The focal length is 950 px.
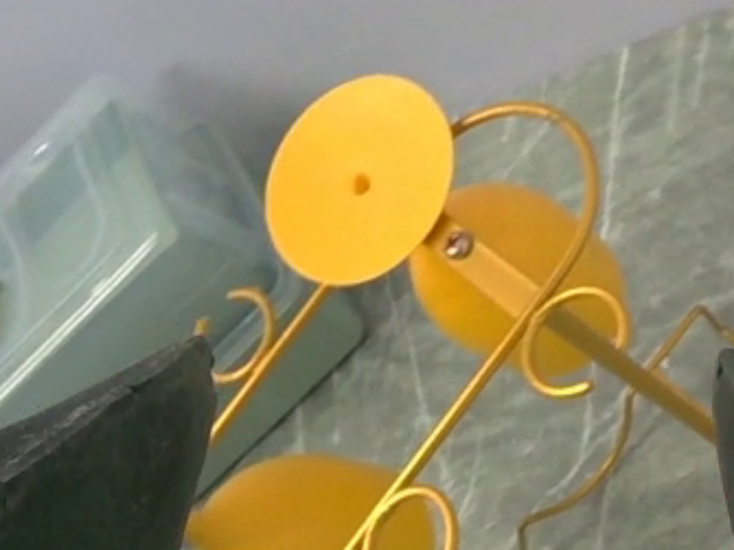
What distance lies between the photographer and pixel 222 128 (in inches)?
31.94

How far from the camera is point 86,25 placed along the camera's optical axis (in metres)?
0.712

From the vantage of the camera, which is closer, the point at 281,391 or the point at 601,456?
the point at 601,456

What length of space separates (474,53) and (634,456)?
12.88 inches

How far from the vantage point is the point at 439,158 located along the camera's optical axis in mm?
315

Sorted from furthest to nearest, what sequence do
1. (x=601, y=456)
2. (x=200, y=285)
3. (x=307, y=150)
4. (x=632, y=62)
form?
(x=632, y=62), (x=200, y=285), (x=601, y=456), (x=307, y=150)

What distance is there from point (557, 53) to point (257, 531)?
46.3 cm

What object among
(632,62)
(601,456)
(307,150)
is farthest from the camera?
(632,62)

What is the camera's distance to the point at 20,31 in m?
0.721

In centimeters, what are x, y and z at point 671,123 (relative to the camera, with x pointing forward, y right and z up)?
(65.6, 21.9, 10.8)

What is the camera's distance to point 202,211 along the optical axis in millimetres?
635

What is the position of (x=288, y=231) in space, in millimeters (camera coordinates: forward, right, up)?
(340, -26, 16)

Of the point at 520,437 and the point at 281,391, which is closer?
the point at 520,437

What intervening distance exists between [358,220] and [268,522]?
146 mm

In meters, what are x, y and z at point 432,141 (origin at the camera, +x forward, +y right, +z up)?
(0.319, 0.023, 0.045)

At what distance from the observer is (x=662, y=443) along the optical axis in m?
0.576

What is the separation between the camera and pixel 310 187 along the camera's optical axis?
1.121ft

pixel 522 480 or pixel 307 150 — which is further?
pixel 522 480

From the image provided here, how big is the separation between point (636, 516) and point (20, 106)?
0.568 meters

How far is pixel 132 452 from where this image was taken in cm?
12.2

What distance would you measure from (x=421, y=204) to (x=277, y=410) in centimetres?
46.0

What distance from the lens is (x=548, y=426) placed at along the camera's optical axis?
2.061 ft

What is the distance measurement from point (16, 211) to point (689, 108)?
1.569 ft
